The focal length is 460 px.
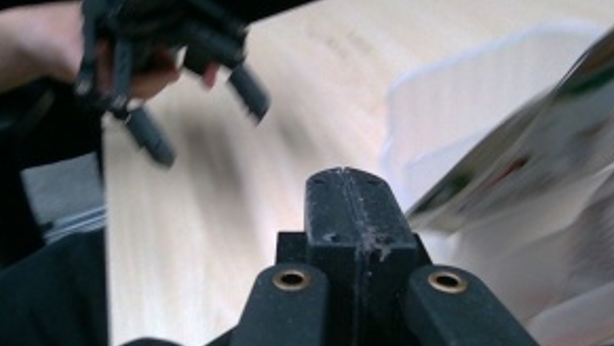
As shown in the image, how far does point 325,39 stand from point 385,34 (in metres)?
0.067

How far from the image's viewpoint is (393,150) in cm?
28.7

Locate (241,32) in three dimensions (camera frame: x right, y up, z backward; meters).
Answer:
(-0.048, 0.102, -0.332)

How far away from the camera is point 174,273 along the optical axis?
312mm

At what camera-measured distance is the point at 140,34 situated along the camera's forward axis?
297 mm

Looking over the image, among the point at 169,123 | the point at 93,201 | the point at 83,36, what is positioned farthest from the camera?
the point at 93,201

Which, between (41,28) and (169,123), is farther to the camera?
(169,123)

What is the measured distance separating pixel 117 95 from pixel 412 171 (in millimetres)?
181

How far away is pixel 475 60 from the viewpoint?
0.278 m

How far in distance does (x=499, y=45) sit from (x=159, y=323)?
27.0 cm

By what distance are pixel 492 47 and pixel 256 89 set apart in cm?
15.6

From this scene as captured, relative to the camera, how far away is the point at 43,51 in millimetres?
330

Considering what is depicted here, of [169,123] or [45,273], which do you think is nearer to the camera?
[45,273]

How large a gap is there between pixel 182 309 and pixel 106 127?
0.260 m

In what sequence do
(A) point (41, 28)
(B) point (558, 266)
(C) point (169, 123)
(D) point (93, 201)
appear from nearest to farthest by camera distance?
(B) point (558, 266) → (A) point (41, 28) → (C) point (169, 123) → (D) point (93, 201)

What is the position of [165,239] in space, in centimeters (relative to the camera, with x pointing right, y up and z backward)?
(-10.4, -4.9, -33.6)

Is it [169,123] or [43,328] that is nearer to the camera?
[43,328]

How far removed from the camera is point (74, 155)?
129.8 cm

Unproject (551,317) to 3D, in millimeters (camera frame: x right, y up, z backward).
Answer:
(98, -58, -185)

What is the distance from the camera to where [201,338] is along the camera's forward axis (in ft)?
0.890

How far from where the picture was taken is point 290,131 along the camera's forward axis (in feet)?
1.329

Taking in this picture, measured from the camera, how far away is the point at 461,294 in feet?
0.219

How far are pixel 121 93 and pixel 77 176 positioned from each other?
1304mm
